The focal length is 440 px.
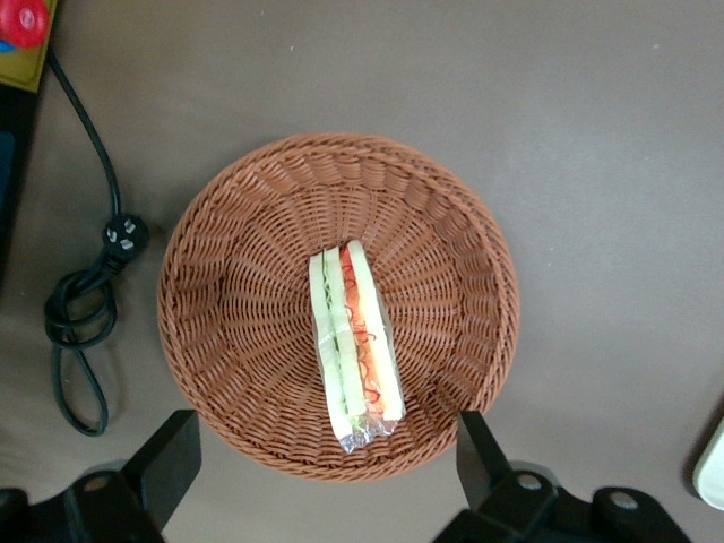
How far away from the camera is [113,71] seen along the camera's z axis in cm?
37.1

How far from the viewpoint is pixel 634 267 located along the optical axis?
0.396 m

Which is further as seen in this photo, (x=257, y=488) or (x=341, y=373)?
(x=257, y=488)

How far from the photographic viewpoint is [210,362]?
38.8 cm

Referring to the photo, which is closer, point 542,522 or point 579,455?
point 542,522

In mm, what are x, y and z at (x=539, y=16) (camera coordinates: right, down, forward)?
(143, -214, 357)

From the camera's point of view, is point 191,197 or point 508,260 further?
point 191,197

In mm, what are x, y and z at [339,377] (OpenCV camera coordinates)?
(-18, 70, 310)

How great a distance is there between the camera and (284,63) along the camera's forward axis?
0.368m

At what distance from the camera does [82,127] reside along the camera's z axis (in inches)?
14.97

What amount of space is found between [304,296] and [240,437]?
133mm

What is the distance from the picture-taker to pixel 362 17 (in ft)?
1.180

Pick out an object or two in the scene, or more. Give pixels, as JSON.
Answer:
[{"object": "coiled black cable", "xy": [79, 327]}]

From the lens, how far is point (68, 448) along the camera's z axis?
1.460ft

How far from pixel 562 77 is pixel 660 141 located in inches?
4.01

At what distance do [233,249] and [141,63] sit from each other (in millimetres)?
173

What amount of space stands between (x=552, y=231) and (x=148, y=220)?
1.194 ft

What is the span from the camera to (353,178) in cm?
36.3
